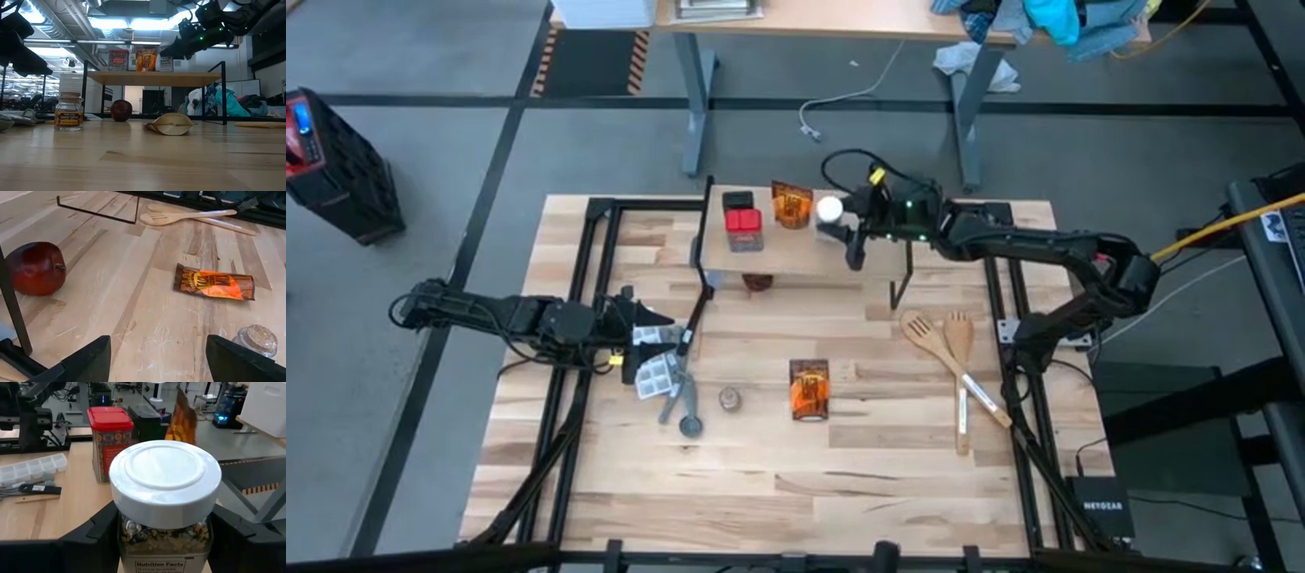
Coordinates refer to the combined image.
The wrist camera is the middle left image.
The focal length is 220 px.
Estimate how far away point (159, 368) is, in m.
0.239
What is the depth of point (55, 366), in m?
0.072
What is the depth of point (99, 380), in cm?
8.6
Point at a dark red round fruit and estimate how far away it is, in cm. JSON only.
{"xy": [36, 268], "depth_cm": 25.9}
